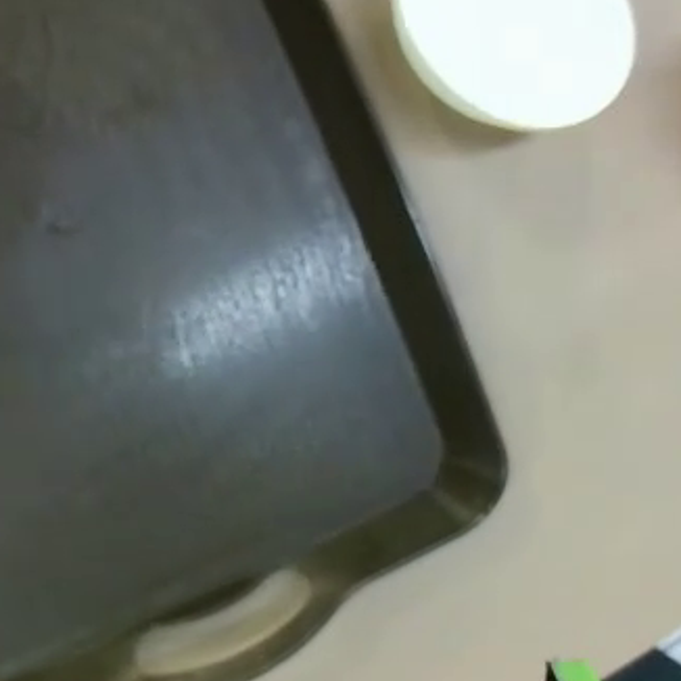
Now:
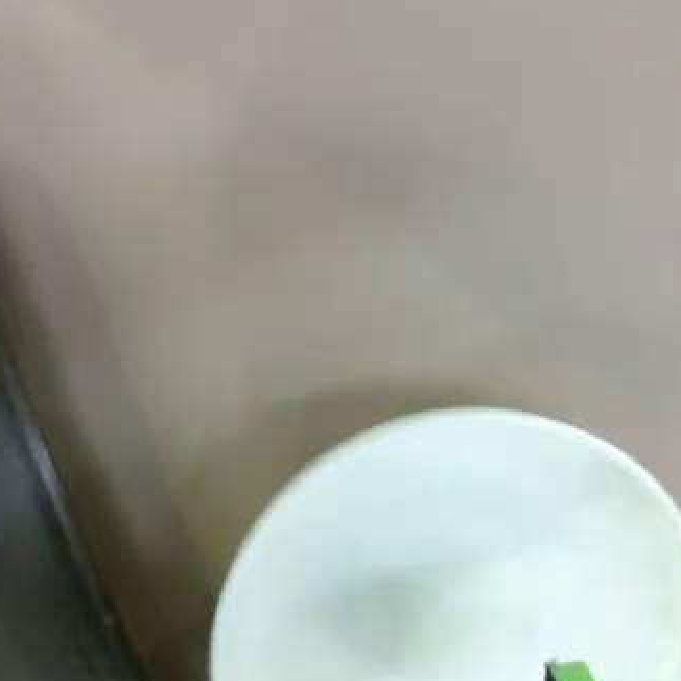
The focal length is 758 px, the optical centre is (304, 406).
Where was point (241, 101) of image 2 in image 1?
out of view
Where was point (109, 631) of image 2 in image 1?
[296, 48]
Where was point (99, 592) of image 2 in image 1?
[290, 24]
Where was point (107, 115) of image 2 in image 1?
out of view
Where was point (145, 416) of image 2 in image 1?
out of view
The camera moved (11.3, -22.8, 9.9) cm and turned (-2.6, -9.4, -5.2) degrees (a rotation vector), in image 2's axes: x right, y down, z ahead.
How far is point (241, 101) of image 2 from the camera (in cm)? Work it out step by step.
In image 1: out of view, so can't triangulate
Depth by eye ≈ 18.0 cm
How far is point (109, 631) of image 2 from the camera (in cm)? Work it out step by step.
In image 1: (296, 48)
Lens distortion: too large to triangulate
Depth by eye ≈ 19.4 cm
